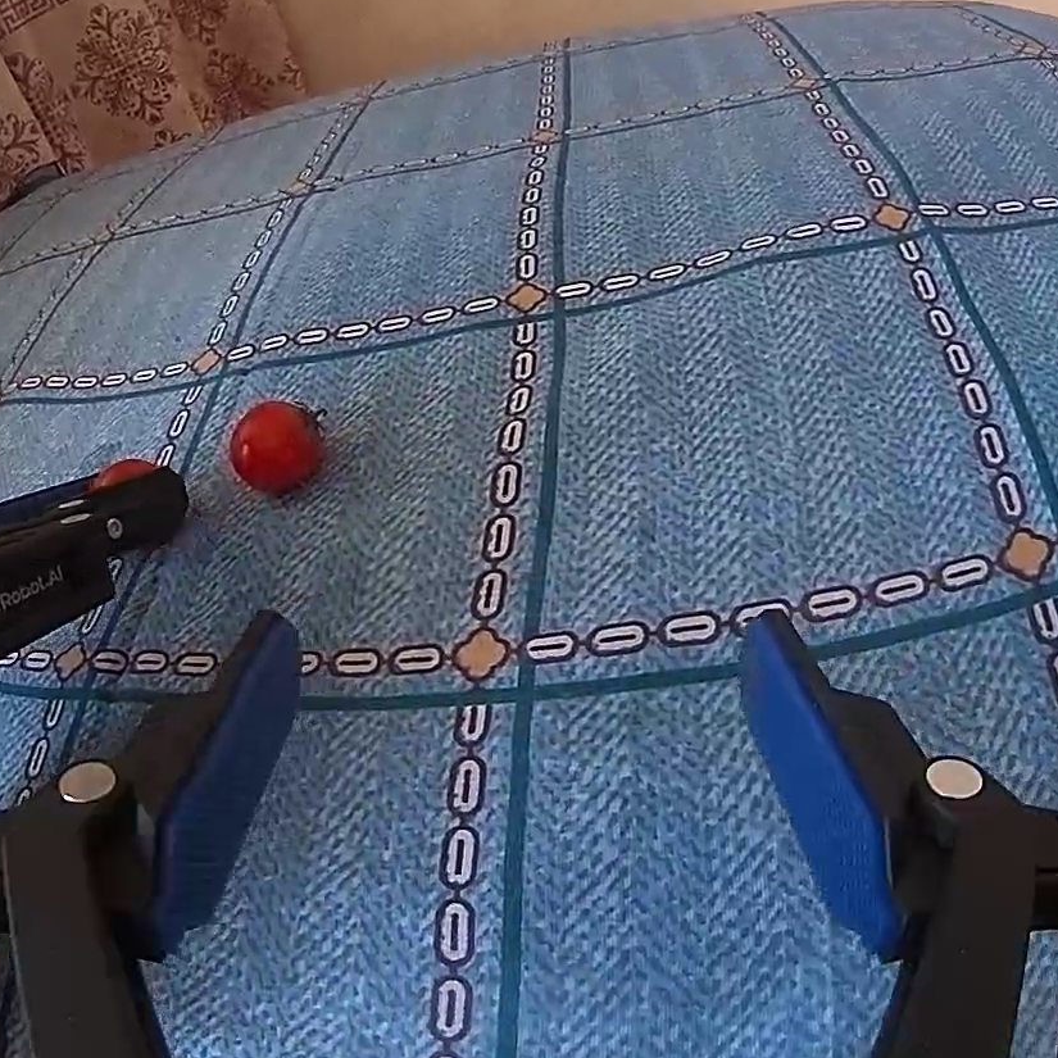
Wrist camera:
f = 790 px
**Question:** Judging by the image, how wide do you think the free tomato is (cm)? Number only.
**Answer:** 3.0

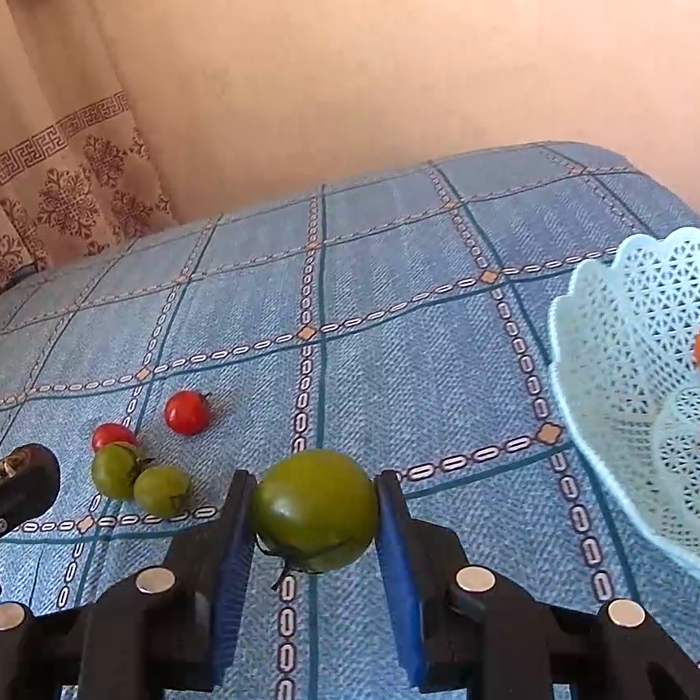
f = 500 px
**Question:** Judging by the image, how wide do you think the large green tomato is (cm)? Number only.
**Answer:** 3.0

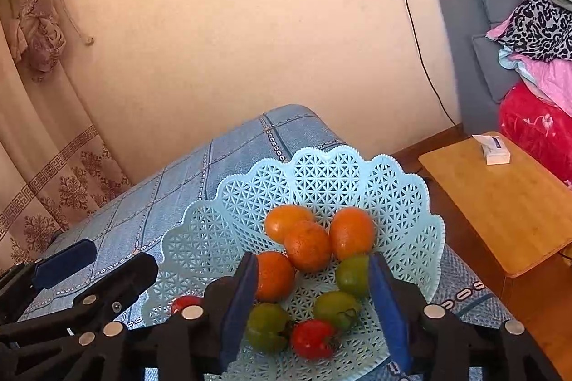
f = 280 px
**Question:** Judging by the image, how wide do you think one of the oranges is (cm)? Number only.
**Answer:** 3.2

